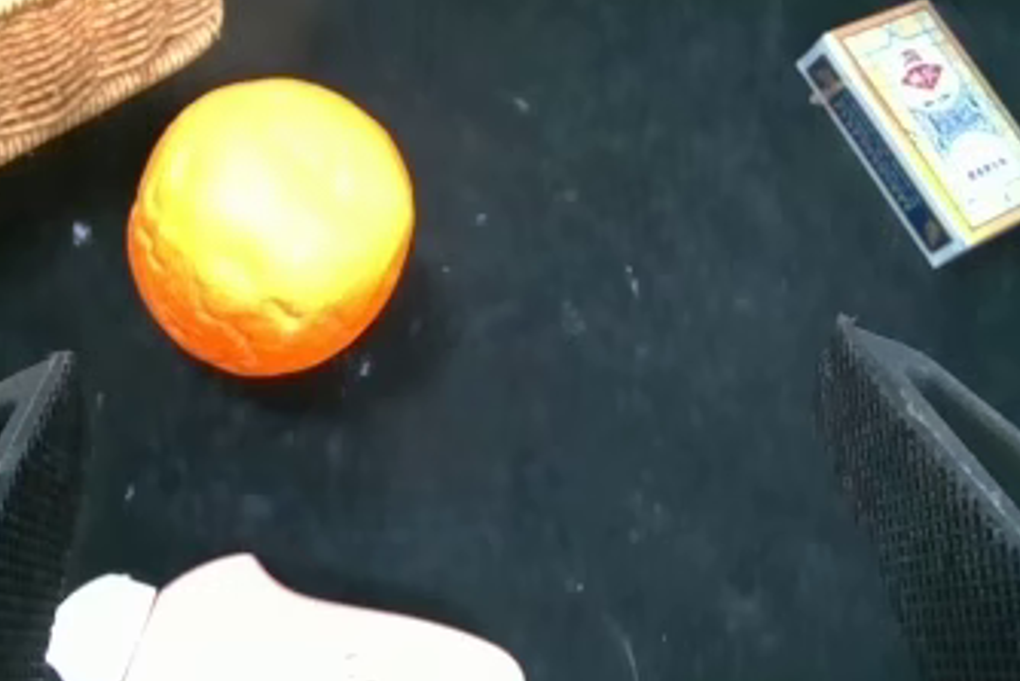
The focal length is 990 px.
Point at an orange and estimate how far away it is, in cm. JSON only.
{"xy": [273, 212], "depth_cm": 22.8}
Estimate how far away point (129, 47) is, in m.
0.284
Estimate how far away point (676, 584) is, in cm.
29.8
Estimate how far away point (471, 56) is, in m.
0.346
